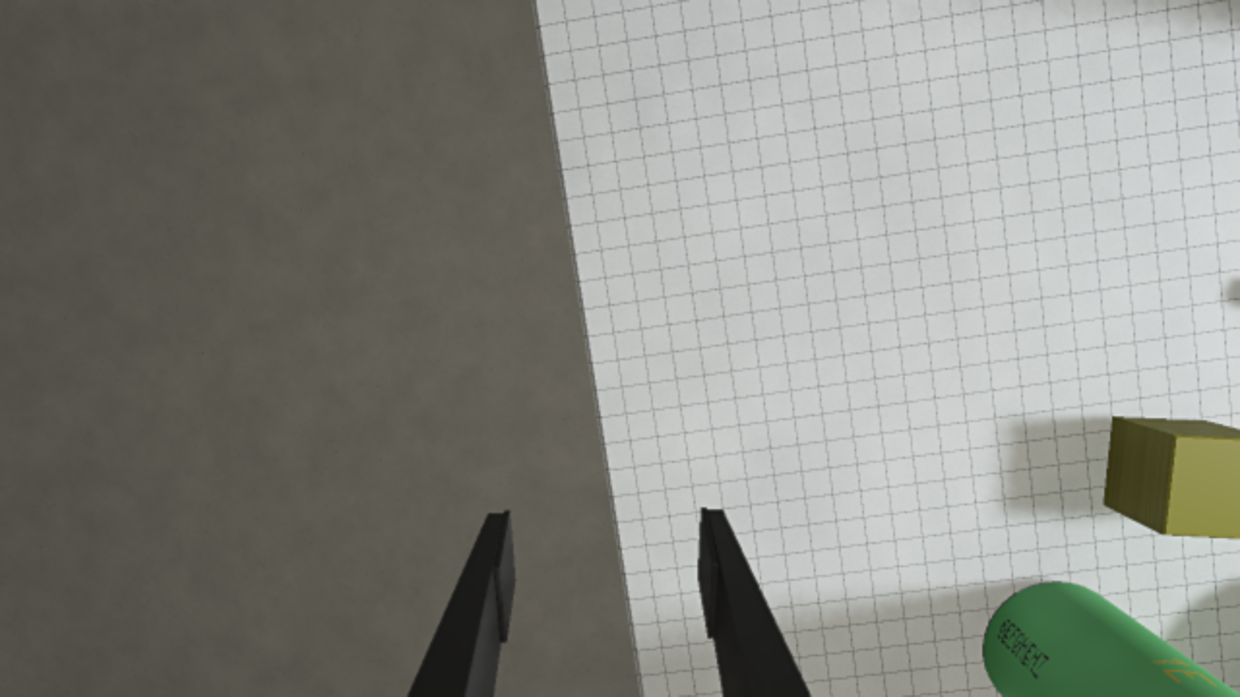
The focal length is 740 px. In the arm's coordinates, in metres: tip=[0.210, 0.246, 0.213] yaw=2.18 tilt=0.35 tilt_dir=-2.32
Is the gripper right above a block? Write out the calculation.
Block: pixel (1175, 475)
Going straight down, the gripper lands at: (630, 419)
Error right in the image: about 0.180 m
Error up in the image: about -0.012 m
Image right, in the arm's axes = (cos(yaw), sin(yaw)) = (cos(2.18), sin(2.18)) = (-0.572, 0.820)
Image up, in the arm's axes = (-sin(yaw), cos(yaw)) = (-0.820, -0.572)
Move = error right * image right + error up * image up = 0.180 * (-0.572, 0.820) + (-0.012) * (-0.820, -0.572) = (-0.093, 0.154) m
New position = tip + move = (0.210, 0.246) + (-0.093, 0.154) = (0.117, 0.400) m
Distance to move = sqrt((-0.093)^2 + 0.154^2) = 0.180 m
Lined up (within 0.02 m)? 0.180 >= 0.02, so no
